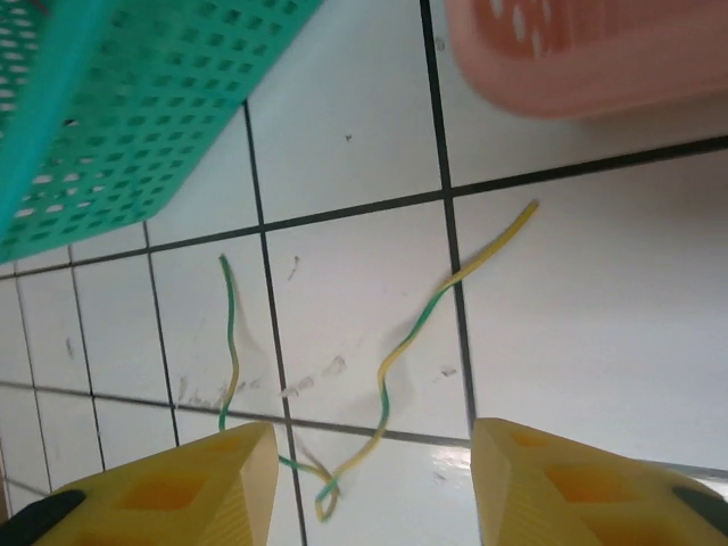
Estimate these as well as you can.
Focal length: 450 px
Operator: left or right: the pink basket at pixel [539, 57] position relative to gripper in the image?
Robot: Right.
Operator: Horizontally in the image, which side of the teal basket at pixel [120, 90] is the gripper on?
Robot: Right.
Operator: Moving forward 3.7 cm, would the gripper's fingertips go farther than the pink basket at pixel [539, 57]?
Robot: Yes.
Operator: So to get the teal basket at pixel [120, 90] to the pink basket at pixel [539, 57], are we moving it closer to the camera or farther from the camera?
Robot: Closer.
